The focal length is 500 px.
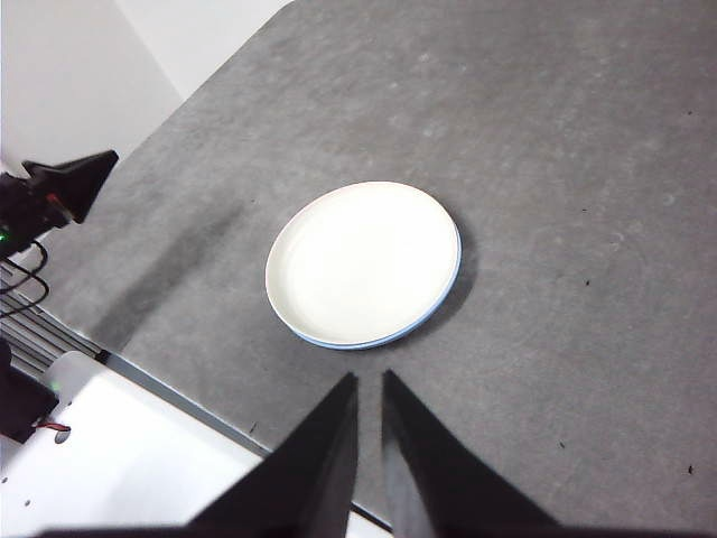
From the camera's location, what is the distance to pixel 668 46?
59.6 centimetres

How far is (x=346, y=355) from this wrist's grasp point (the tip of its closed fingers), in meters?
0.37

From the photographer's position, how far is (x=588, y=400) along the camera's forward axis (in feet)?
1.28

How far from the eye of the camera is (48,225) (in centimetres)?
50.5

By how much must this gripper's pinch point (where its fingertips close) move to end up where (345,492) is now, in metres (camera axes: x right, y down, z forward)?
(-0.005, 0.015, -0.023)

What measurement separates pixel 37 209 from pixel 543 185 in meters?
0.50

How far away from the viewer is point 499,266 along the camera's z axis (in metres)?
0.49

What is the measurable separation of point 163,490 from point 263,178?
407mm

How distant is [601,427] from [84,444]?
1.605ft

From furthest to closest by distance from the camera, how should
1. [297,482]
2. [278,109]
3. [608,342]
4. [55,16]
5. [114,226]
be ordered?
[55,16] → [278,109] → [114,226] → [608,342] → [297,482]

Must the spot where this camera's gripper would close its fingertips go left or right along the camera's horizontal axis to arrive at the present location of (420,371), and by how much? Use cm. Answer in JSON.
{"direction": "right", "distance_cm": 4.6}

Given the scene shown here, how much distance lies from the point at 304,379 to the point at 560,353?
0.23 meters

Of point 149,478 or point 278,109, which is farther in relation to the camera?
point 278,109

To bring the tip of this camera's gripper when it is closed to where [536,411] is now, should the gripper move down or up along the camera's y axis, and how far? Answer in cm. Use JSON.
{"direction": "down", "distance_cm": 8.3}

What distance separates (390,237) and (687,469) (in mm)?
326

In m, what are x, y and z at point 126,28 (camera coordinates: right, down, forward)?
(-0.662, -0.655, 1.391)

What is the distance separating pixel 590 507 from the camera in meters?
0.35

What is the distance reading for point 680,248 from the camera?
439 millimetres

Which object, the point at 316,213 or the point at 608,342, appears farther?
the point at 316,213

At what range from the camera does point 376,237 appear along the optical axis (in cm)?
55.1

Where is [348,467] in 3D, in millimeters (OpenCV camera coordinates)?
(-4, 40, 101)

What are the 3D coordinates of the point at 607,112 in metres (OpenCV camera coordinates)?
(0.267, -0.172, 0.564)

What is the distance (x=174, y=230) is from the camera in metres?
0.69

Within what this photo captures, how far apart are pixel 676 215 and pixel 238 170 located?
0.55 meters

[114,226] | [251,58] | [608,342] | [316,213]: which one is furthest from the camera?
[251,58]

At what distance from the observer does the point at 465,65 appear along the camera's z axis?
705mm

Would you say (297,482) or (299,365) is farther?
(299,365)
